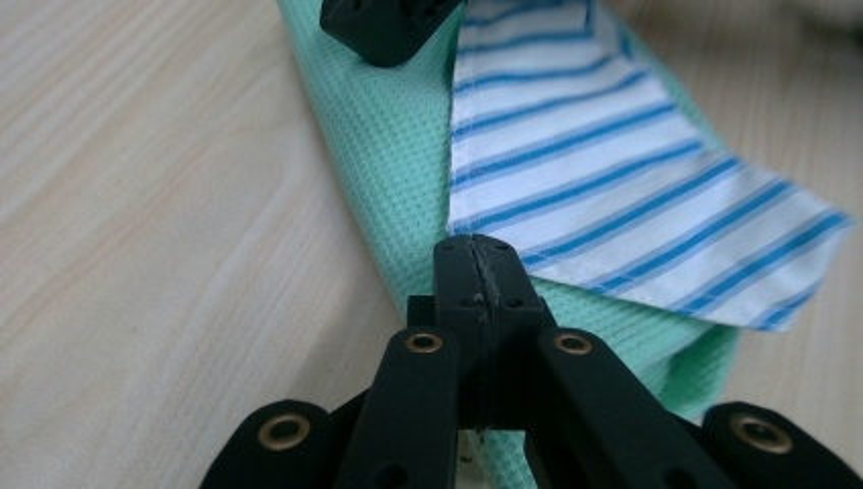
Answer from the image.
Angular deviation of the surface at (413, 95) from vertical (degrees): 85°
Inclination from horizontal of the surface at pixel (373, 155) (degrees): 20°
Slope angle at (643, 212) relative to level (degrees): 6°
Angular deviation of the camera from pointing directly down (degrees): 23°
